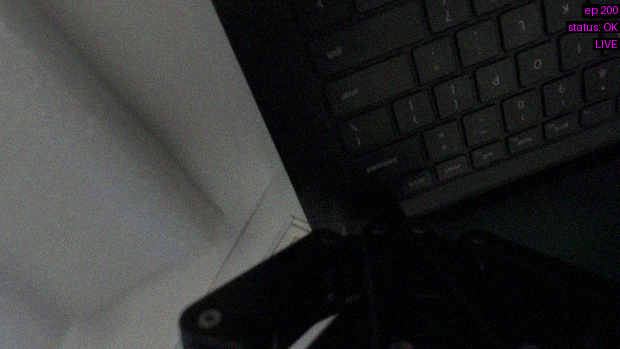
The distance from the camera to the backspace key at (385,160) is 0.16 m.
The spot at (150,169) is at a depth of 0.14 m.
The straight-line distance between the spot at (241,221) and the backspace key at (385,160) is 0.08 m.
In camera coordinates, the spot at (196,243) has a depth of 0.15 m.
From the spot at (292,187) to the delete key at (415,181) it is 0.06 m.
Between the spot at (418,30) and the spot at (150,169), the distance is 0.12 m.
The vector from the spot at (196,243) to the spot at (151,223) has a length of 0.02 m.
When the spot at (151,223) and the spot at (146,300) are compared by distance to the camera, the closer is the spot at (151,223).
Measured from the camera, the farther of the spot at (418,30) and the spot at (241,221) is the spot at (241,221).
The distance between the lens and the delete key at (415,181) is 0.17 m.
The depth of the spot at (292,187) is 0.16 m.
